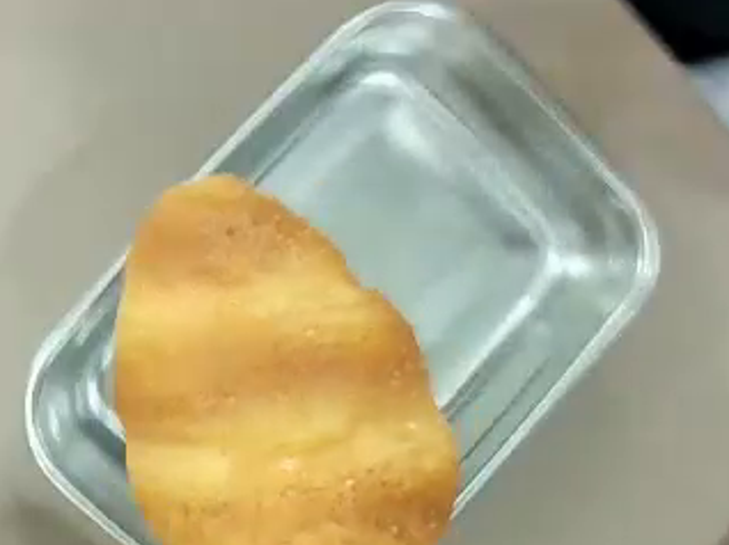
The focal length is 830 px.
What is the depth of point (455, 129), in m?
0.286
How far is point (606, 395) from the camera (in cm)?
31.4
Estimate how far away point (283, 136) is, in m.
0.274
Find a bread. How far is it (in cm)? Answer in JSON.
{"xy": [280, 424], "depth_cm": 10.8}
